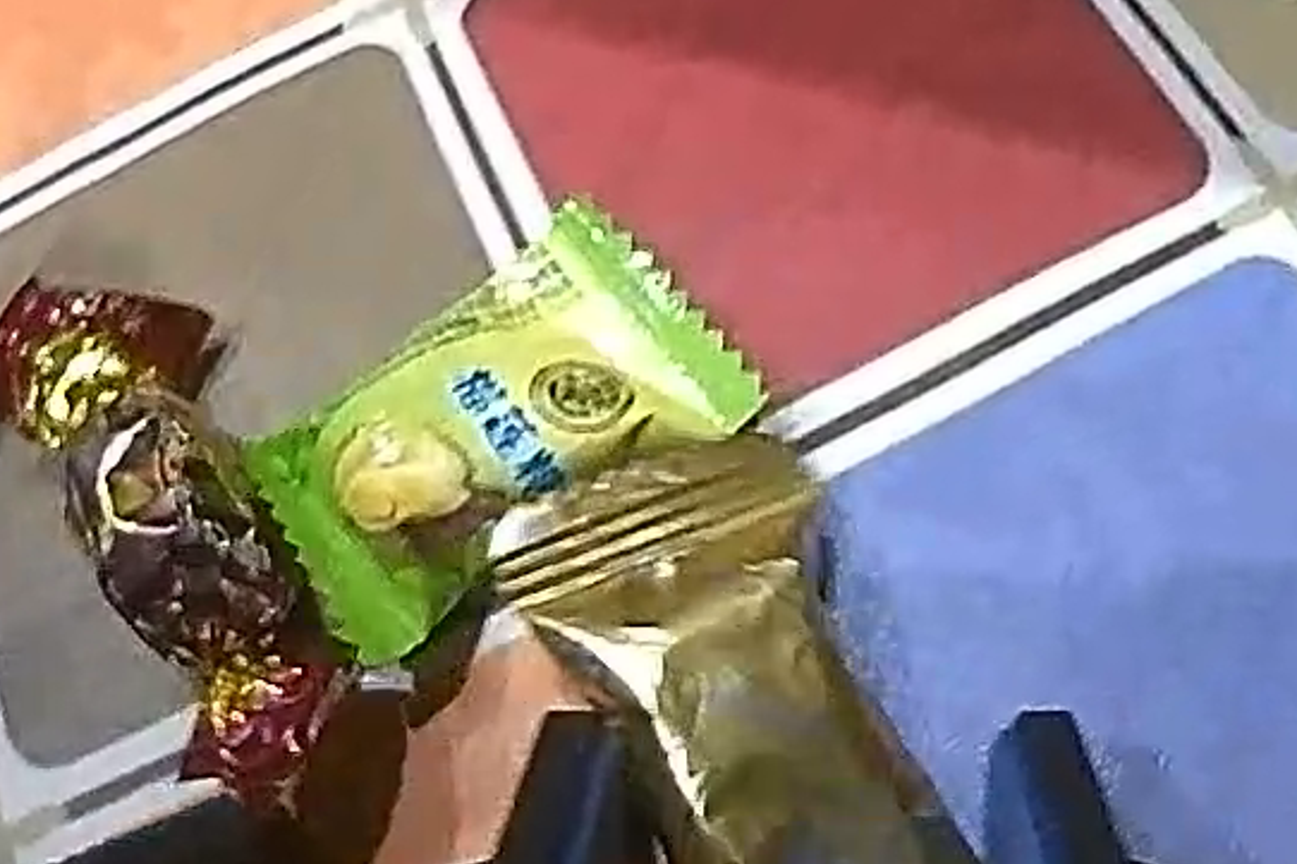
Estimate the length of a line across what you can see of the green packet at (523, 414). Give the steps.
True size ≈ 4.4 cm
Opposite edges: (309, 581), (681, 292)
Size in pixels = √((681 − 309)² + (581 − 292)²) = 471 px
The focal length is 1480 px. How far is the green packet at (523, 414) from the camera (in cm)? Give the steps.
Distance from the camera = focal length × true size ÷ size in pixels = 1480 × 4.4 ÷ 471 = 13.8 cm
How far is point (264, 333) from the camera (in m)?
0.151
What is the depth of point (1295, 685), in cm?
12.8
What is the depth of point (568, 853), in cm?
9.7
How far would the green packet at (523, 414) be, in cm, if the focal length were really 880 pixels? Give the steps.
Distance from the camera = focal length × true size ÷ size in pixels = 880 × 4.4 ÷ 471 = 8.2 cm
